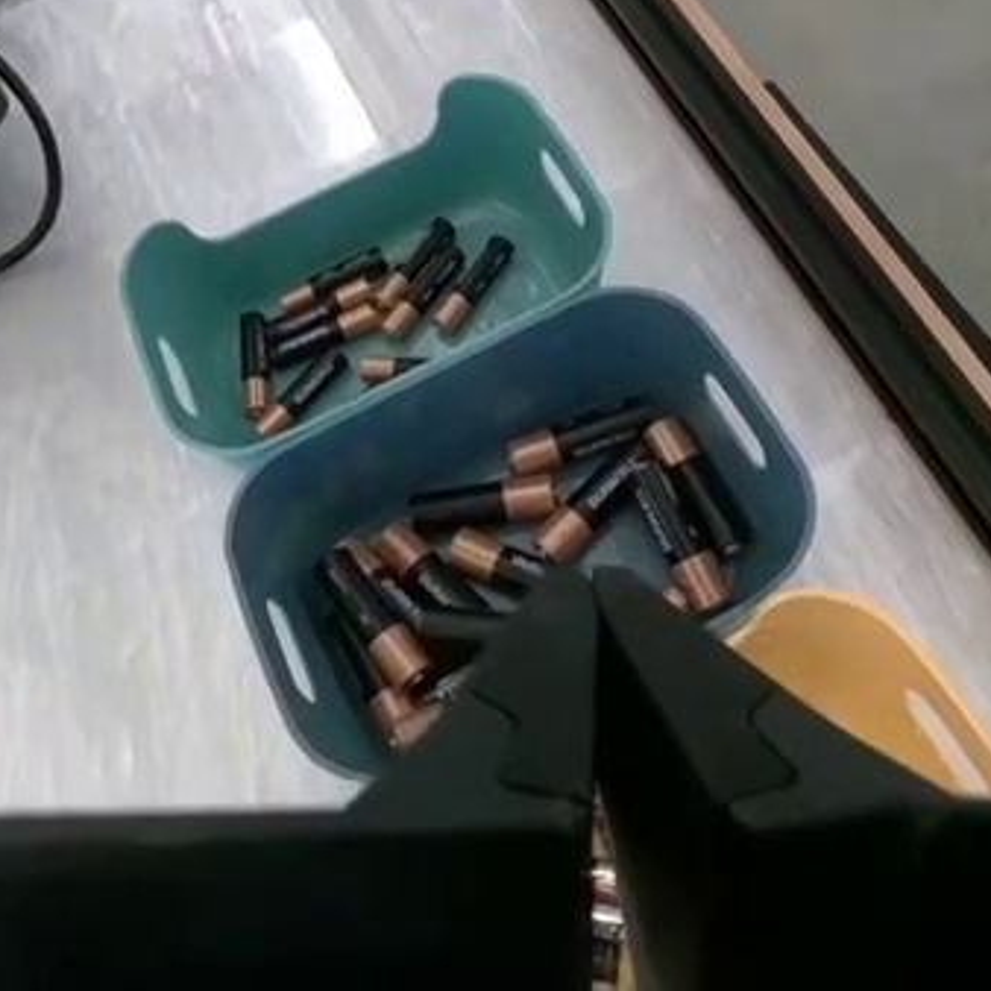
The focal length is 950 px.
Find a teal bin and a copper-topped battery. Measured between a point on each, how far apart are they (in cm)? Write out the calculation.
Teal bin: pixel (494, 174), depth ≈ 35.9 cm
Copper-topped battery: pixel (605, 429), depth ≈ 31.9 cm
Difference in the image plane ≈ 10.5 cm
Depth difference = 35.9 - 31.9 = 4.0 cm
Straight-line distance = sqrt(difference in the image plane^2 + depth difference^2) = sqrt(10.5^2 + 4.0^2) = 11.2 cm
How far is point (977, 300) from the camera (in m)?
1.27
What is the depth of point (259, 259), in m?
0.36
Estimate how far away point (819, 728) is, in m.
0.07
